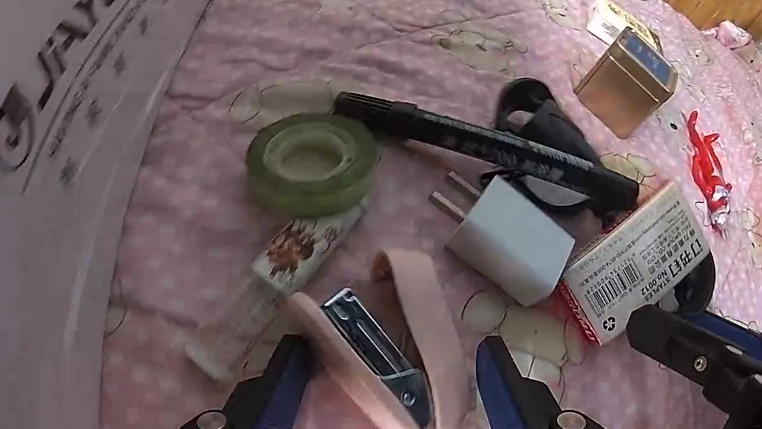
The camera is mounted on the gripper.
Input: Rotate the picture 90 degrees clockwise: which edge, bottom or top, is the black marker near (x=610, y=191) now closer to?
1: top 2: bottom
Output: 2
Input: Would a gripper nudging the black marker near (x=610, y=191) straight to the image's closest side edge push it right or left?
1: right 2: left
Output: 1
